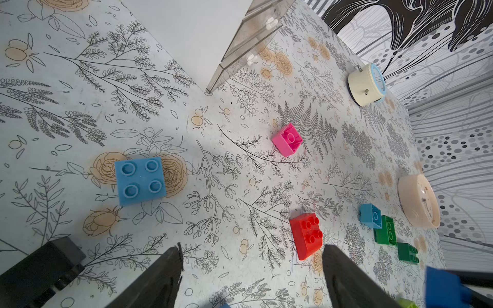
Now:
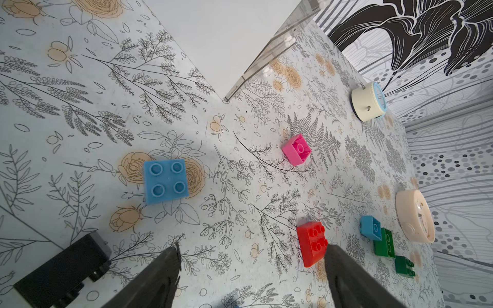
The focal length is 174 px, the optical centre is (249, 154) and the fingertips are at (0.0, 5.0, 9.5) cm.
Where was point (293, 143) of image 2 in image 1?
[282, 133]
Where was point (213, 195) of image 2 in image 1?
[197, 193]
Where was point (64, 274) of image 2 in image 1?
[32, 283]
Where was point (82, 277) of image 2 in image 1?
[49, 285]
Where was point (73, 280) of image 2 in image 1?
[40, 288]
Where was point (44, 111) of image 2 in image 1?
[4, 115]
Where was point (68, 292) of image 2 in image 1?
[31, 302]
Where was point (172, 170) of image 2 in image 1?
[146, 169]
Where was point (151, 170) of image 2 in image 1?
[122, 170]
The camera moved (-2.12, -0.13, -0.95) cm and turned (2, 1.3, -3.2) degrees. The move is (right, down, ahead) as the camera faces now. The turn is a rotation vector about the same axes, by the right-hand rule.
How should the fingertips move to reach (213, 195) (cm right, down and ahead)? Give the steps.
Match in image 1: (197, 193)
Lens distortion: small
Corrected for the turn = (197, 193) rotated by (-2, -1.3, 3.2) degrees = (190, 197)
Shift in x = 190 - 213 = -23 px
Pixels from centre = 190 - 249 = -59 px
Depth = (focal length · move right - pixels from centre · move ahead) / shift = (174 · (-2.12) - (-59) · (-0.95)) / (-23) = (-368.88 - 56.05) / (-23) = -424.93 / (-23) = 18.5 cm
Right of the camera ≈ -3.8 cm
Down from the camera ≈ 4.1 cm
From the fingertips = (right, down, depth) - fingertips = (-3.8, 4.1, 18.5) - (0.0, 5.0, 9.5) = (-3.8, -0.9, 9.0) cm
Between the fingers? no
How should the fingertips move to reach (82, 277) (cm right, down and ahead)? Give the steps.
Match in image 1: (49, 285)
Lens distortion: small
Corrected for the turn = (49, 285) rotated by (-2, -1.3, 3.2) degrees = (26, 286)
Shift in x = 26 - 82 = -56 px
Pixels from centre = 26 - 249 = -223 px
Depth = (focal length · move right - pixels from centre · move ahead) / shift = (174 · (-2.12) - (-223) · (-0.95)) / (-56) = (-368.88 - 211.85) / (-56) = -580.73 / (-56) = 10.4 cm
Right of the camera ≈ -10.0 cm
Down from the camera ≈ 6.9 cm
From the fingertips = (right, down, depth) - fingertips = (-10.0, 6.9, 10.4) - (0.0, 5.0, 9.5) = (-10.0, 1.9, 0.9) cm
Between the fingers? no
